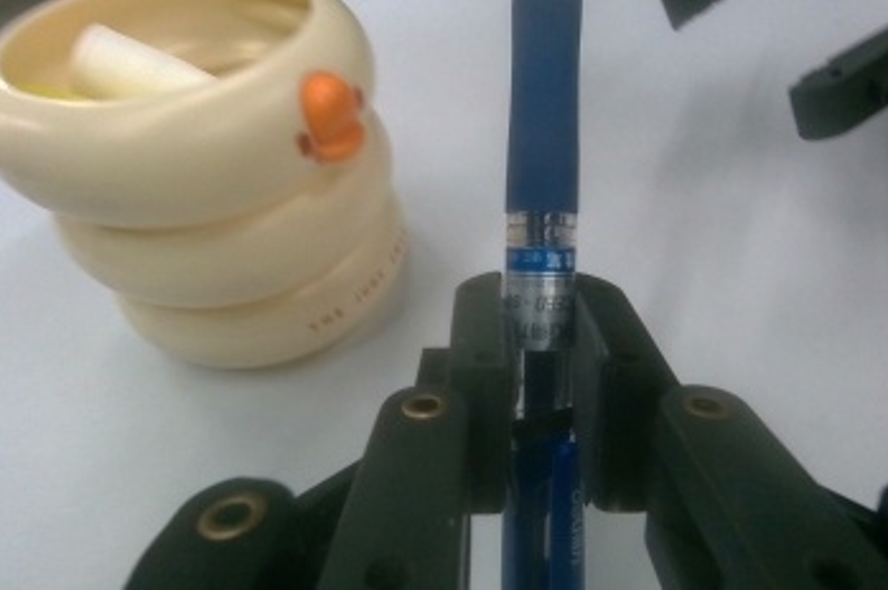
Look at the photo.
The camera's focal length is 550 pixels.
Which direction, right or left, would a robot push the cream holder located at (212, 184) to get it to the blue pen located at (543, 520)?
right
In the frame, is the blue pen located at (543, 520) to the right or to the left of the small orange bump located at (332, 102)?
right
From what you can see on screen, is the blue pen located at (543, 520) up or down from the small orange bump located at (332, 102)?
down
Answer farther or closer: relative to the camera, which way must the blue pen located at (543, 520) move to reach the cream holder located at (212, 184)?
farther
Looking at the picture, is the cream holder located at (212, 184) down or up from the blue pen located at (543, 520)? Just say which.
up
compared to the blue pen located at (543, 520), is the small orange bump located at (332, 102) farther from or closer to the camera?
farther
